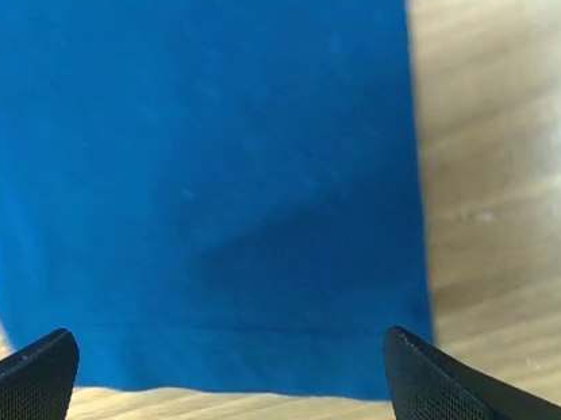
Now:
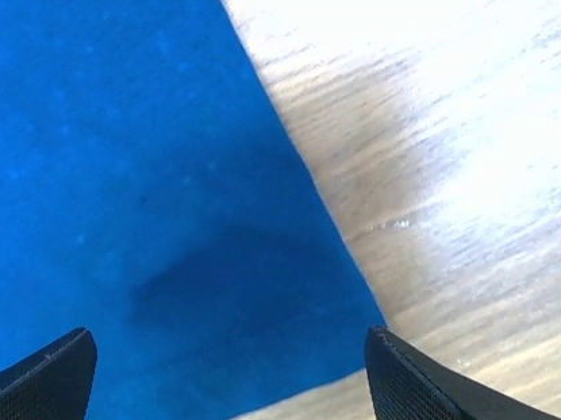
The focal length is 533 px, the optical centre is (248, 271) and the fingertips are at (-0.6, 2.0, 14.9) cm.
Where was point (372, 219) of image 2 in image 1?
[467, 203]
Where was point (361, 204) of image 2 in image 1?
[463, 184]
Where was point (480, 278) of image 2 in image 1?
out of view
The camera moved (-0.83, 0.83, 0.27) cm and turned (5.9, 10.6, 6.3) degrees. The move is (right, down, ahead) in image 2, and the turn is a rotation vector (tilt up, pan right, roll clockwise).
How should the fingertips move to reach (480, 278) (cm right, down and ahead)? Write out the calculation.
Match in image 1: out of view, so can't triangulate
Depth ≈ 15.3 cm
Right of the camera = (x - centre x) × depth / focal length = (480 - 248) × 15.3 / 533 = 6.7 cm
Down from the camera = (y - centre y) × depth / focal length = (278 - 271) × 15.3 / 533 = 0.2 cm
Offset = (right, down, depth) - fingertips = (6.7, 0.2, 15.3) - (-0.6, 2.0, 14.9) = (7.3, -1.8, 0.4) cm
Would closing now pinch that exact spot? no
